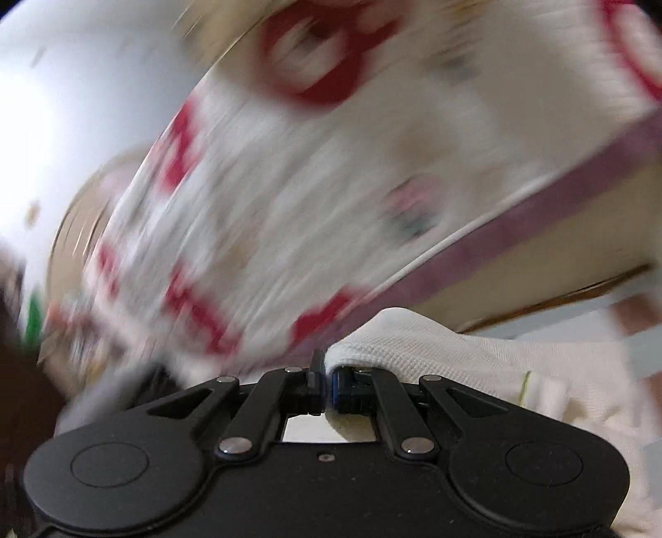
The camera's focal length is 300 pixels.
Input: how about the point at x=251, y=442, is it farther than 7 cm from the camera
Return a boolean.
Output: False
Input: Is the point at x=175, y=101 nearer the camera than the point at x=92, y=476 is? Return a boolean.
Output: False
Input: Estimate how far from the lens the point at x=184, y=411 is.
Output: 7.3 cm.
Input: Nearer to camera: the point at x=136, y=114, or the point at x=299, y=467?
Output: The point at x=299, y=467.
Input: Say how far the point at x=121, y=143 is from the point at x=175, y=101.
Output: 18.7 cm.
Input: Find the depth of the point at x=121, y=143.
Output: 49.7 cm.
